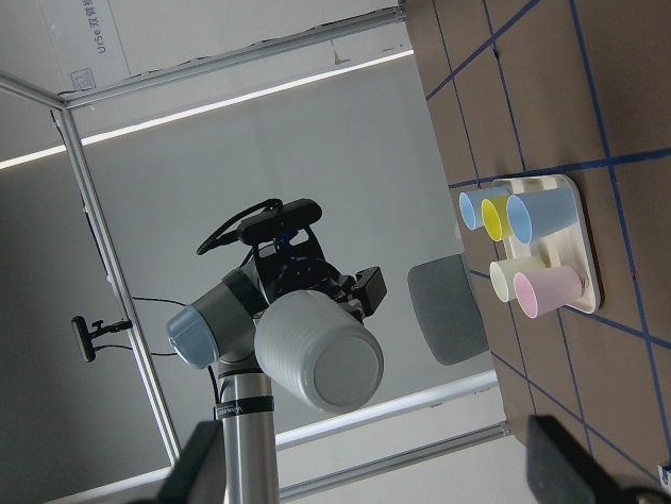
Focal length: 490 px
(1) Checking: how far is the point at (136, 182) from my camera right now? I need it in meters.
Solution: 2.50
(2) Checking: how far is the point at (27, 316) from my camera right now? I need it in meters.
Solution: 2.50
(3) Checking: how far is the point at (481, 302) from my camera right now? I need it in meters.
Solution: 1.33
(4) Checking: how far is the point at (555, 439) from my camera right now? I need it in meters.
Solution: 0.13
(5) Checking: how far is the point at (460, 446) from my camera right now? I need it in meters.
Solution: 1.42
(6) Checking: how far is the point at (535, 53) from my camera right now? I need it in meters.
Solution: 0.73
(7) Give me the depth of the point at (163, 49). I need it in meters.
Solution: 2.45
